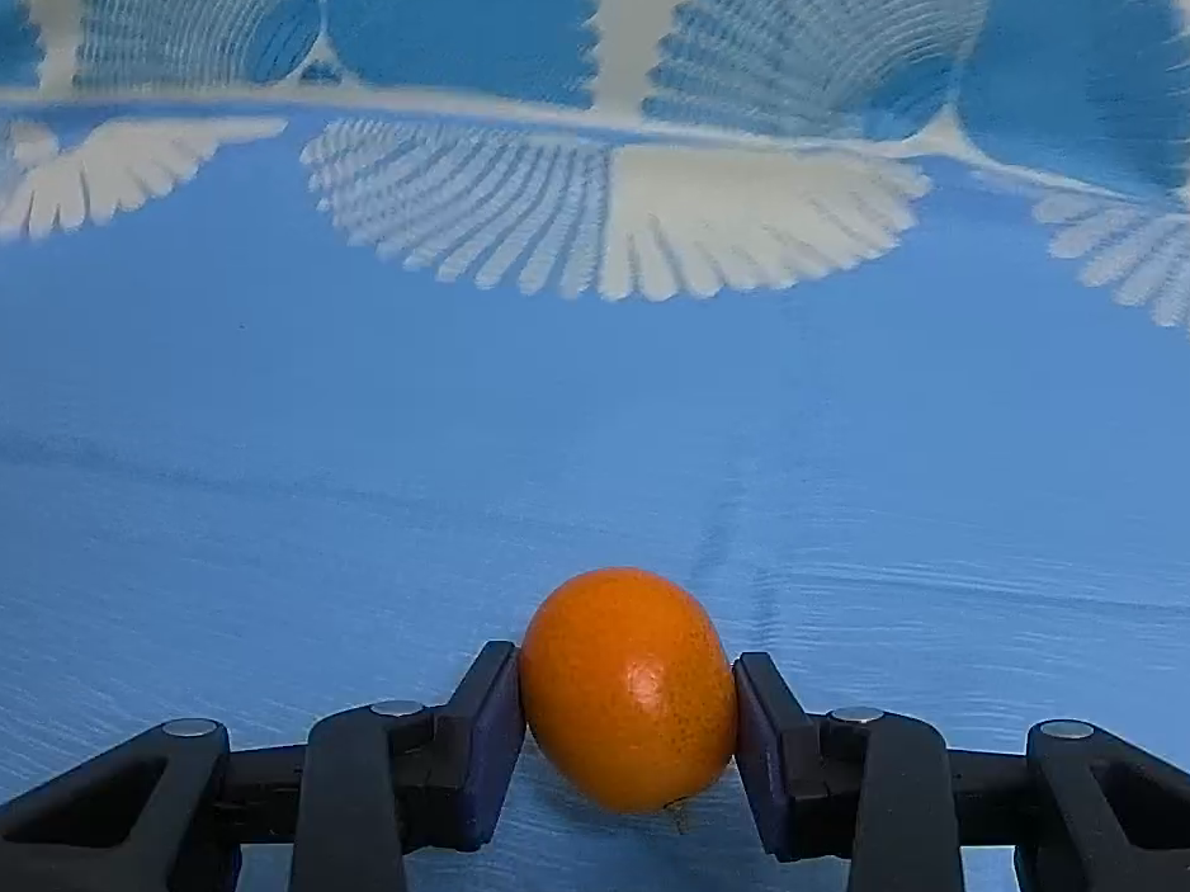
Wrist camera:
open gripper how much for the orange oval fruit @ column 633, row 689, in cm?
~2.9 centimeters.
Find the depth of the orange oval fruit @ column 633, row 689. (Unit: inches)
~4.9 inches.
